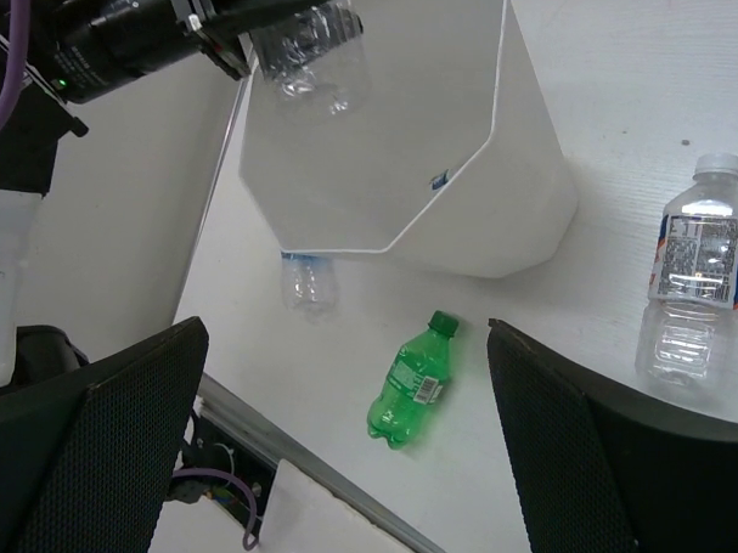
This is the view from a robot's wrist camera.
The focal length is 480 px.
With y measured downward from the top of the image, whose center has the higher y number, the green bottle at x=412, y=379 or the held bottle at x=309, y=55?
the green bottle
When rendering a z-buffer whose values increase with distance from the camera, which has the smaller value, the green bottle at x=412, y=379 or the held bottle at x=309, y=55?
the held bottle
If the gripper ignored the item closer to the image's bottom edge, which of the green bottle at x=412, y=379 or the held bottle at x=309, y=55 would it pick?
the held bottle
